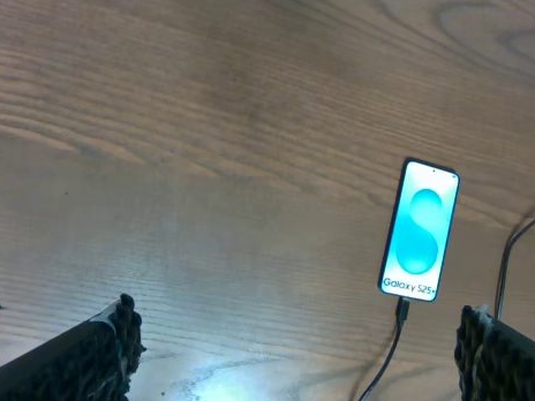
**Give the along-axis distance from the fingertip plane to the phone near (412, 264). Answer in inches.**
Depth-wise, along the approach, the phone near (412, 264) lies in front of the fingers by 11.4 inches.

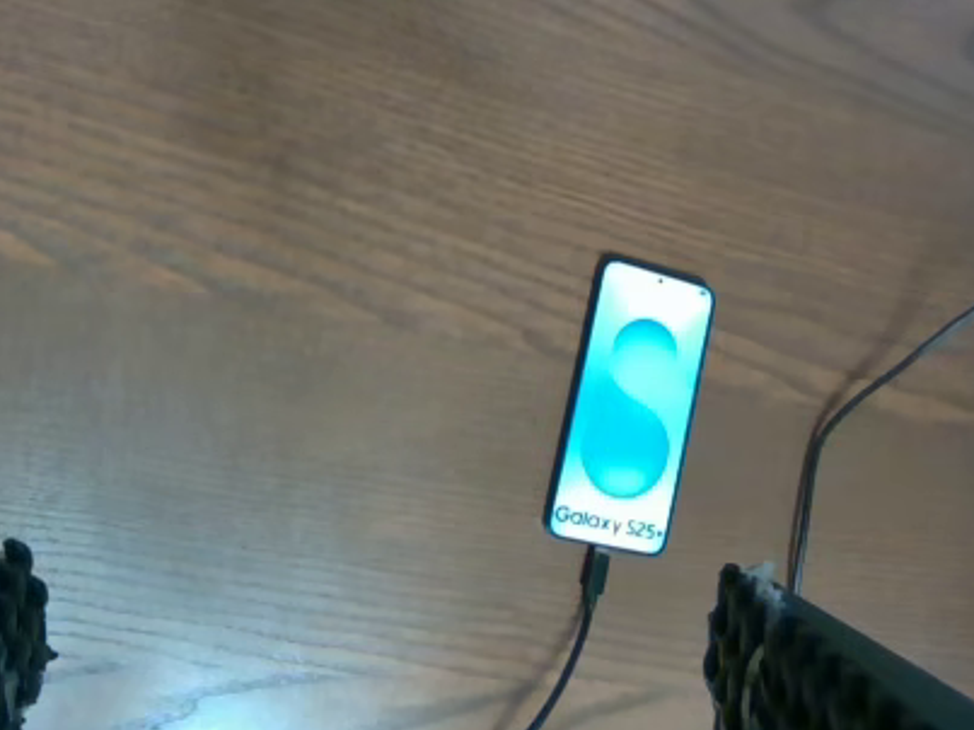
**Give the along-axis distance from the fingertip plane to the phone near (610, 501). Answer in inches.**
Depth-wise, along the approach, the phone near (610, 501) lies in front of the fingers by 11.2 inches.

